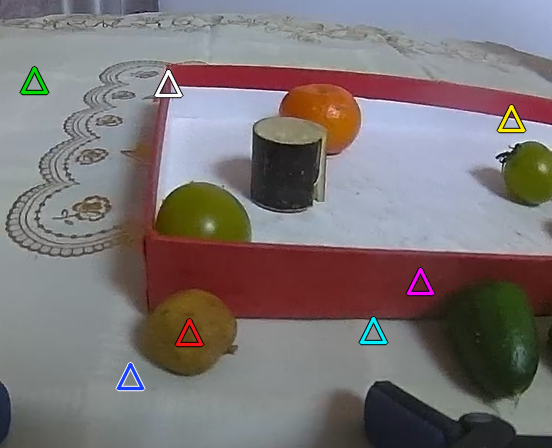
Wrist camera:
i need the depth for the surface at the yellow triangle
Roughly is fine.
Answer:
37cm
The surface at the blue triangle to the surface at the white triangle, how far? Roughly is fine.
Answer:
19cm
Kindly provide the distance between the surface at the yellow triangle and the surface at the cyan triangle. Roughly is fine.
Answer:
25cm
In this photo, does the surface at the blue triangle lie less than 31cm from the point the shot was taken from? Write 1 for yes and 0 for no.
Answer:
1
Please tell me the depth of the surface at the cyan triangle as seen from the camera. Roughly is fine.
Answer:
19cm
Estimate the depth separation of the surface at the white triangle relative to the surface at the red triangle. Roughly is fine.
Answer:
14cm
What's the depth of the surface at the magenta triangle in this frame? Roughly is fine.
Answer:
18cm
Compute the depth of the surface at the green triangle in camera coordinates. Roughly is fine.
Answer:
39cm
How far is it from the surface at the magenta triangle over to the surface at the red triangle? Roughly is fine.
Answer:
8cm
